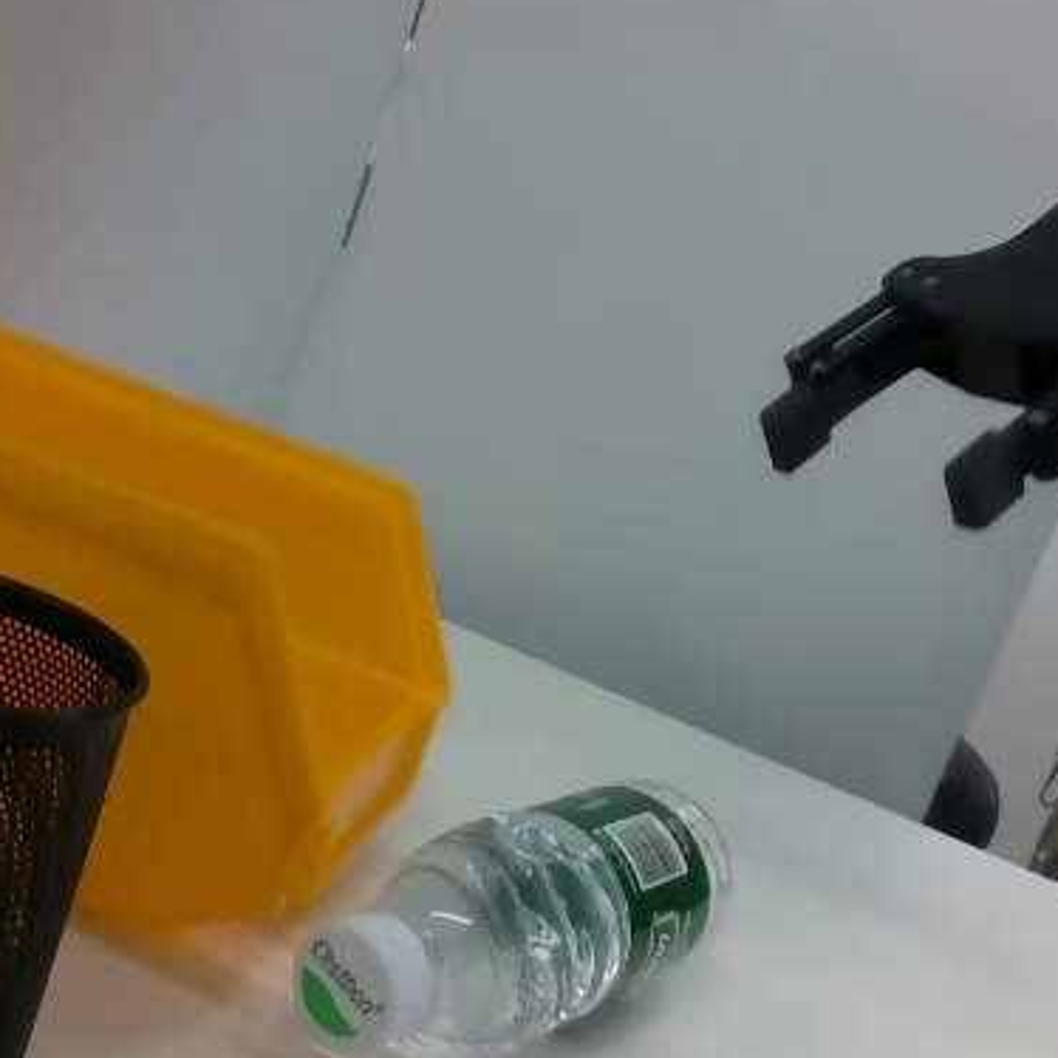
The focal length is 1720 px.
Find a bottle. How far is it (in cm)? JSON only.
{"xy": [536, 912], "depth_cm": 45.9}
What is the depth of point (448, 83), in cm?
87.0
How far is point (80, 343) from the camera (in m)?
0.702
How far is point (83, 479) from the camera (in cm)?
43.2
